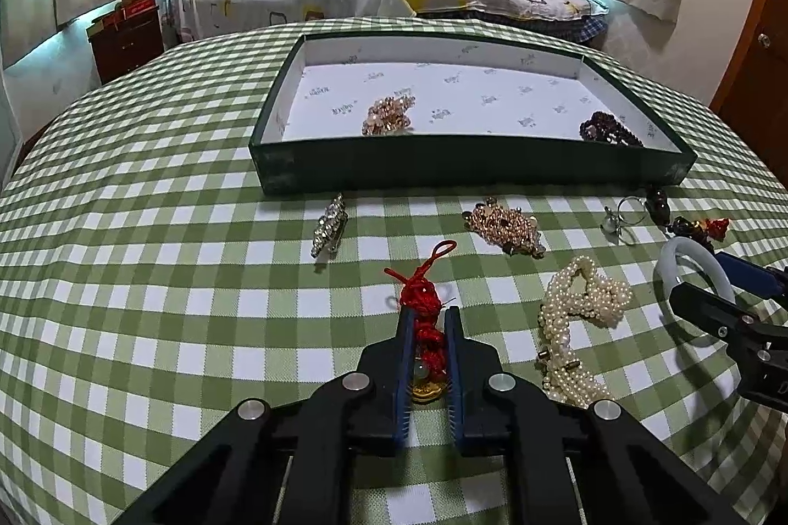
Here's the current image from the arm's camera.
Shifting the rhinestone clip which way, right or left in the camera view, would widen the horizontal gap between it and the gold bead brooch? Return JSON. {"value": "left"}
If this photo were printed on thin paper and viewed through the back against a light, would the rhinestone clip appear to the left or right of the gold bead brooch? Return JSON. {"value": "right"}
